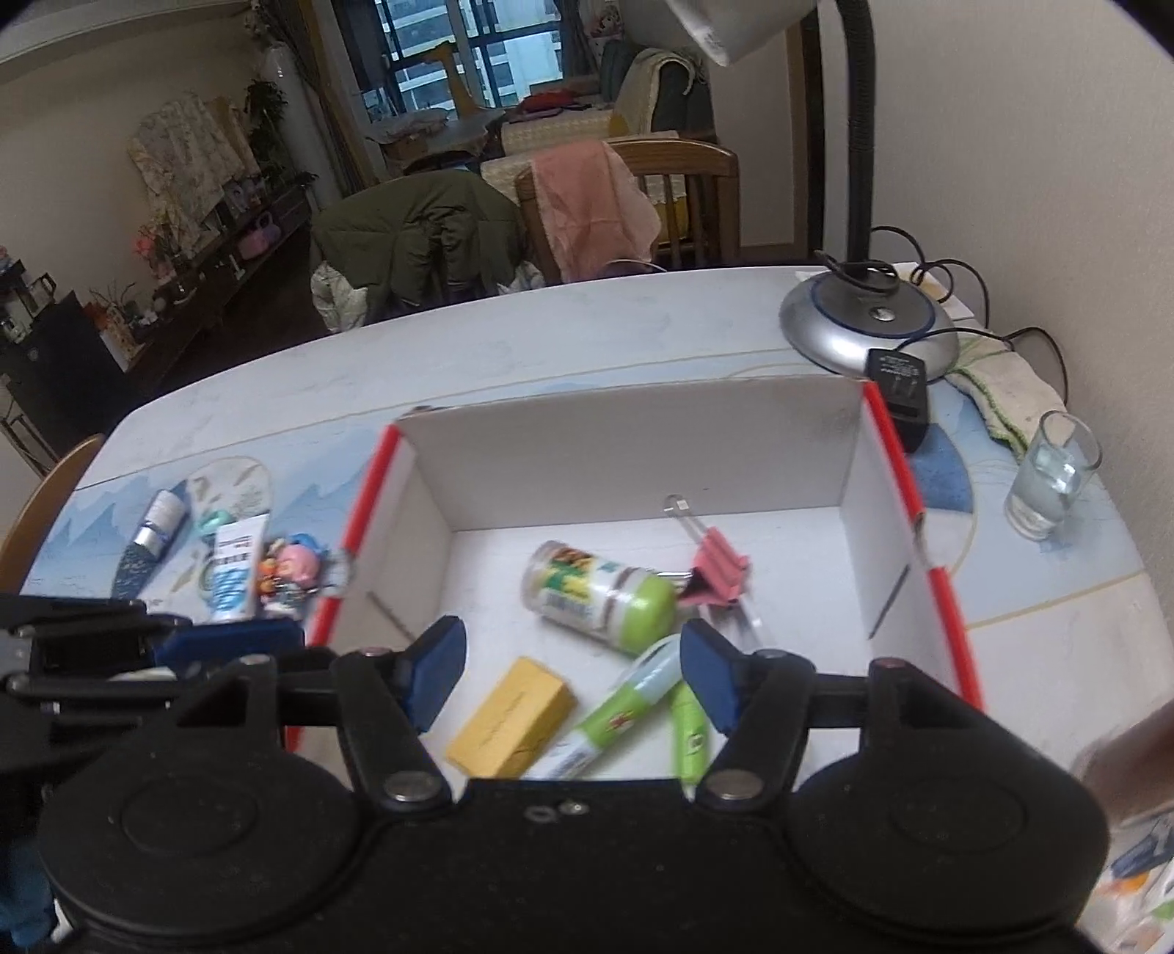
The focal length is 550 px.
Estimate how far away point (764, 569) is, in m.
0.322
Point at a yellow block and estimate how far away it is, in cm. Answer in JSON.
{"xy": [507, 733], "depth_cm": 25.4}
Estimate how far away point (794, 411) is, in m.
0.284
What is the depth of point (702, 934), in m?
0.036
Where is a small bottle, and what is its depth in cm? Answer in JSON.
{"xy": [621, 604], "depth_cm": 27.7}
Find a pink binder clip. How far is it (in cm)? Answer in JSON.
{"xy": [719, 568], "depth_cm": 29.4}
